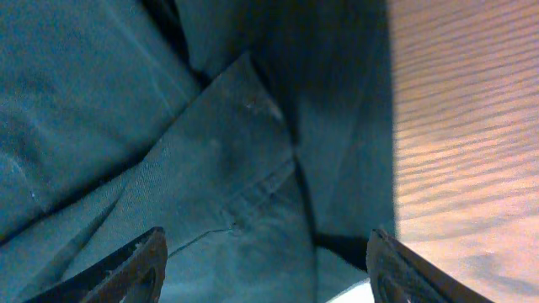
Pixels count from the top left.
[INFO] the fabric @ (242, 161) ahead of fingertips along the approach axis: 0.07 metres
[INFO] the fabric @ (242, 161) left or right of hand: Left
